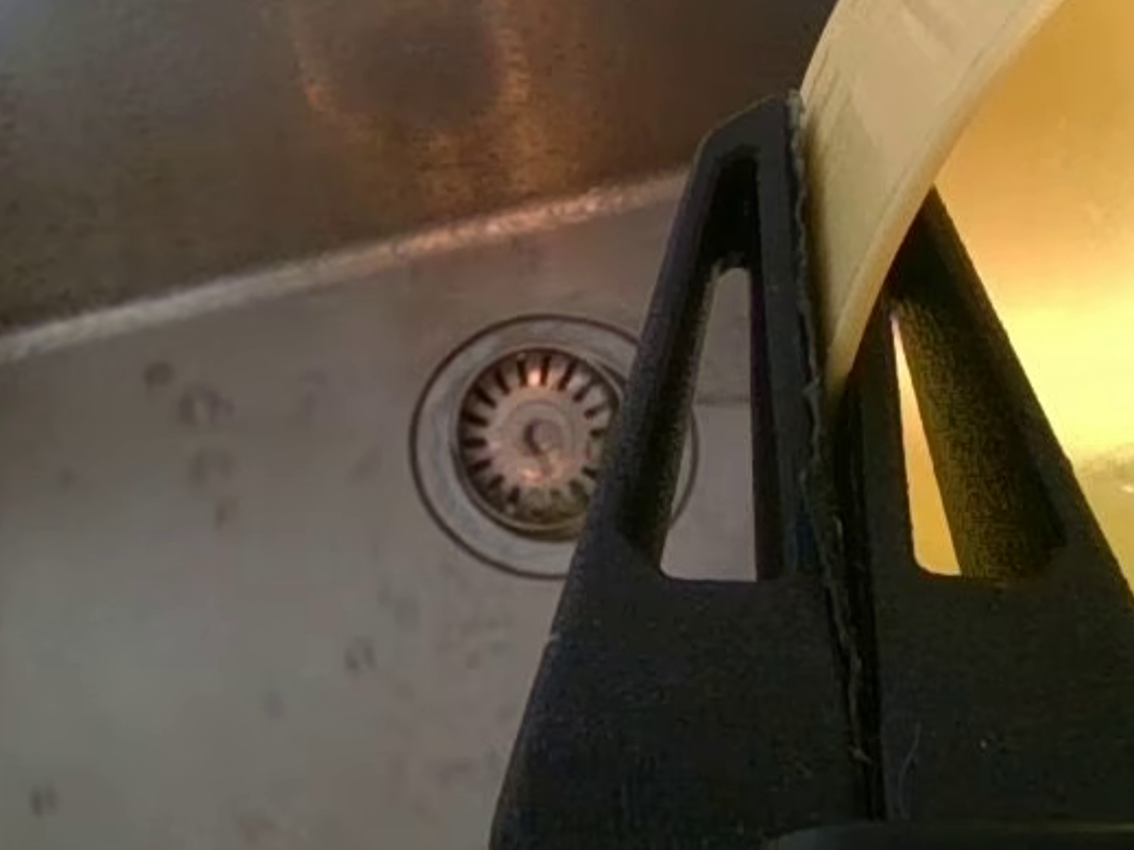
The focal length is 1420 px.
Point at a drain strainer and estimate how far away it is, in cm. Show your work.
Position in the image: (515, 413)
Edges: (477, 554), (543, 317)
Size in the image = √((543 − 477)² + (554 − 317)²) = 246 px
True size ≈ 10.0 cm
Depth = focal length × true size ÷ size in the image = 1420 × 10.0 ÷ 246 = 57.7 cm
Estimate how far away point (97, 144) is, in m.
0.488
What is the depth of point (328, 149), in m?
0.532
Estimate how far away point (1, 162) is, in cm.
47.8
